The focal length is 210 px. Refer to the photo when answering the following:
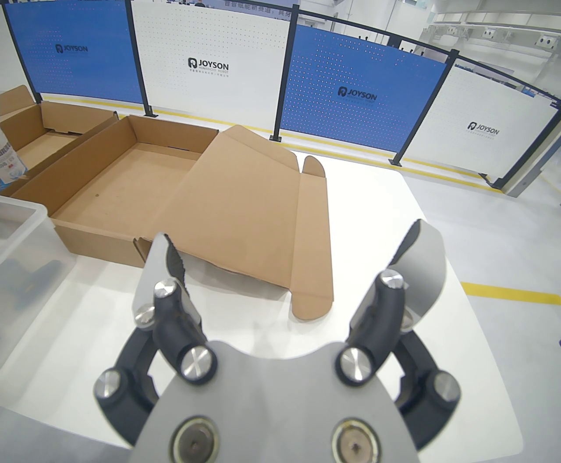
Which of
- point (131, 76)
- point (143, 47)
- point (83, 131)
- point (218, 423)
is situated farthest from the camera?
point (131, 76)

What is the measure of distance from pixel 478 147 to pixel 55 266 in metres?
3.40

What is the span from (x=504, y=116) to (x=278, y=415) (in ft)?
10.68

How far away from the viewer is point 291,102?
2206 mm

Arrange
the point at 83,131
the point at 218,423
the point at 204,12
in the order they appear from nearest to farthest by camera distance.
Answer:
the point at 218,423
the point at 83,131
the point at 204,12

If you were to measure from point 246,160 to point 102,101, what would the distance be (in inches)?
121.82

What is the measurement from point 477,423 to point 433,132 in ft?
9.10

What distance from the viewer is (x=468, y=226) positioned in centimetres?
182.0

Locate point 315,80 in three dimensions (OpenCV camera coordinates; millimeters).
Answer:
(354, -1416, 2026)

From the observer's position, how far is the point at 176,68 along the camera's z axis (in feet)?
6.74

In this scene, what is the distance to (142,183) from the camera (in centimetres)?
40.1

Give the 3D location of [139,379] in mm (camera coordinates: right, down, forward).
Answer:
(-48, 53, 67)

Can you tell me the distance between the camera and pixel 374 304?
0.08 metres

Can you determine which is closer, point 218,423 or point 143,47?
point 218,423

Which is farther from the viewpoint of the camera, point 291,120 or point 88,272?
point 291,120

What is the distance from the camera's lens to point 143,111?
2372 mm

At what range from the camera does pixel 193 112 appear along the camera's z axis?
2.39 meters

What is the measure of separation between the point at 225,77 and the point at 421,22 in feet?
8.26

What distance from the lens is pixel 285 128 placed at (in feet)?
7.95

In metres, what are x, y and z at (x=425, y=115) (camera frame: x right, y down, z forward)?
(1.534, -1.129, 2.117)

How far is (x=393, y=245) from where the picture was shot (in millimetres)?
393

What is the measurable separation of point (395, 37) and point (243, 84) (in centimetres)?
156.1
